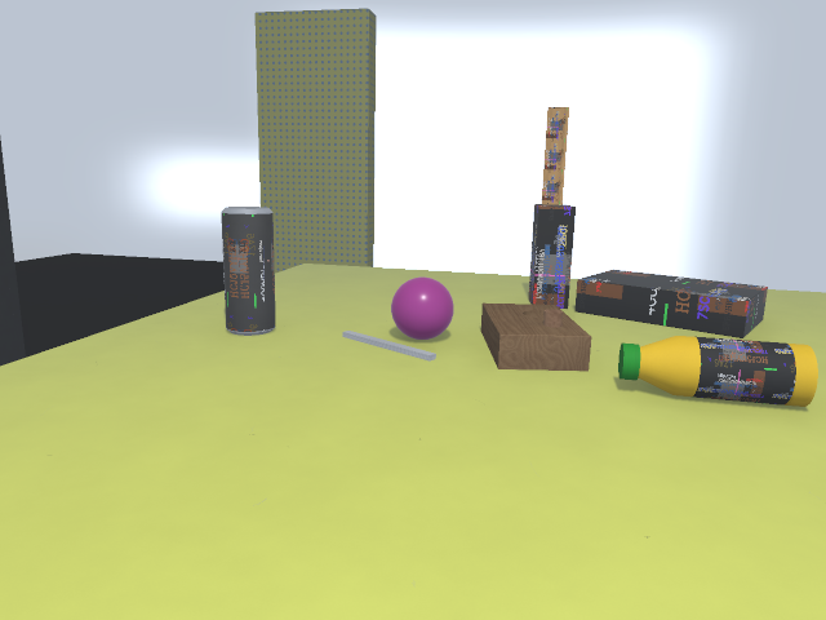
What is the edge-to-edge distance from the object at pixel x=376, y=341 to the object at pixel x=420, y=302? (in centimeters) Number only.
2.1
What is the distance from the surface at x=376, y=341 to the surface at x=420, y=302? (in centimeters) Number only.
6.0
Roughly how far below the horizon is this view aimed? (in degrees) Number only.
12
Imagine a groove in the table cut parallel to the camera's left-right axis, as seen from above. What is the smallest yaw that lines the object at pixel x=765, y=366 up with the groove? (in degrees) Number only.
12
